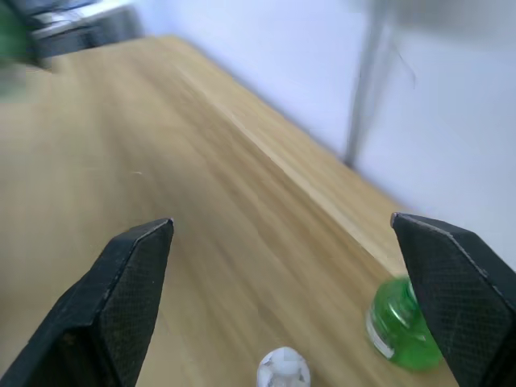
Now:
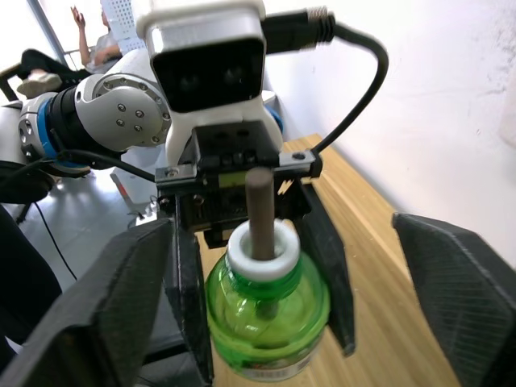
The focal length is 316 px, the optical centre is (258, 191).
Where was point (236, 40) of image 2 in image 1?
out of view
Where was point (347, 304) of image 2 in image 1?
moved
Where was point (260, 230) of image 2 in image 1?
out of view
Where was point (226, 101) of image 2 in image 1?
out of view
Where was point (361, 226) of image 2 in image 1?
[218, 107]
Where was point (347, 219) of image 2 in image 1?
[203, 102]
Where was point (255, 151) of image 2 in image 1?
out of view
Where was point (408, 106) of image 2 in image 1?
out of view
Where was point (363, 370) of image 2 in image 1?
[210, 235]
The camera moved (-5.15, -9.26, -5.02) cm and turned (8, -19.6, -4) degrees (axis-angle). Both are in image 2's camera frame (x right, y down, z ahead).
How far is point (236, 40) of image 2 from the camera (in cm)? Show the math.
In image 1: out of view, so can't triangulate
Depth: about 10.5 cm
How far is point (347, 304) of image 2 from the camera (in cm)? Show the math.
In image 1: it moved, so can't triangulate
Depth: about 11.5 cm
